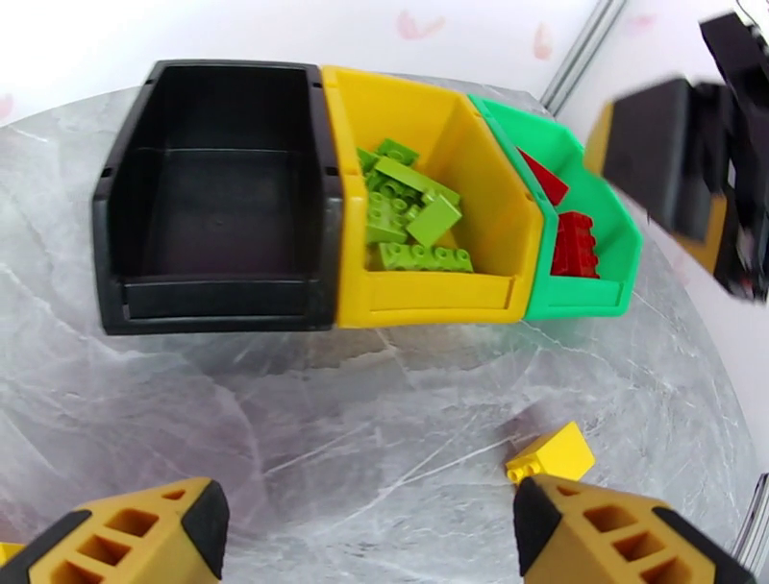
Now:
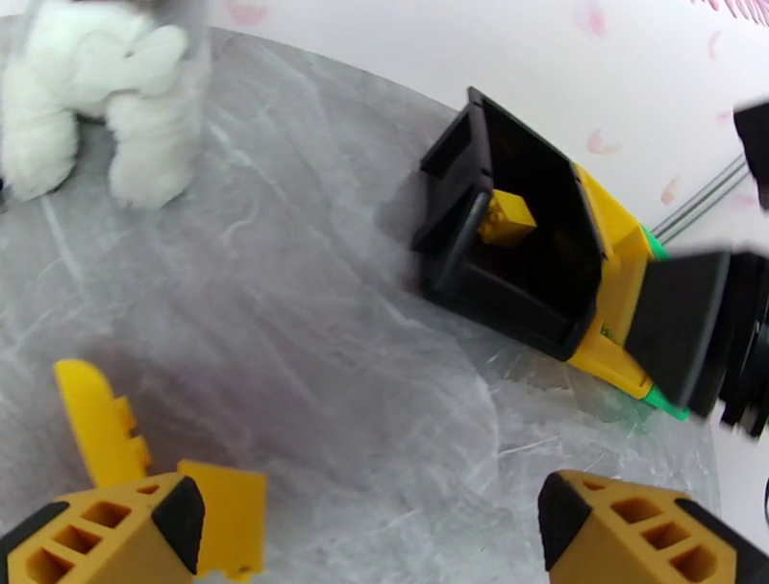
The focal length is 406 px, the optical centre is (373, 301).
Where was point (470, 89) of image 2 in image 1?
[153, 66]
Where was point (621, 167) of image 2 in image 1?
[460, 41]
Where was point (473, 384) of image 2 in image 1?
[212, 399]
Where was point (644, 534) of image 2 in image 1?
on the gripper
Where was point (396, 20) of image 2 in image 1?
[112, 32]
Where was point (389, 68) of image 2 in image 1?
[134, 75]
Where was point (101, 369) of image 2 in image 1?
out of view
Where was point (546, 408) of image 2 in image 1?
[342, 391]
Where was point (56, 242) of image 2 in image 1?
out of view
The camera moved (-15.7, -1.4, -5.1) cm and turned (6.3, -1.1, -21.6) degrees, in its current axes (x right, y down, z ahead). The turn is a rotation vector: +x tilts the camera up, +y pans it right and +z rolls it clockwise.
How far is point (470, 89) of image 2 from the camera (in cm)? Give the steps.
In image 1: (153, 66)
Lens distortion: too large to triangulate
Depth by eye ~ 27.7 cm
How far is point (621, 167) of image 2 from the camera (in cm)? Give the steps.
In image 1: (460, 41)
Lens distortion: too large to triangulate
Depth by eye ~ 50.6 cm
